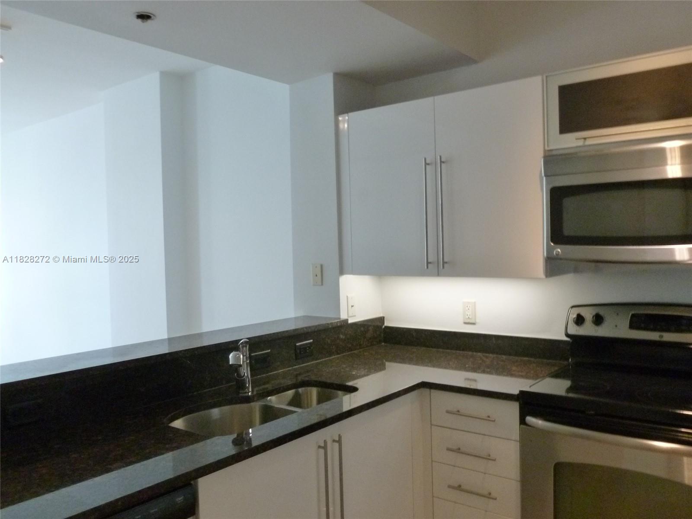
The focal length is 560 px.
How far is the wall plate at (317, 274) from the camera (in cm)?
297.3
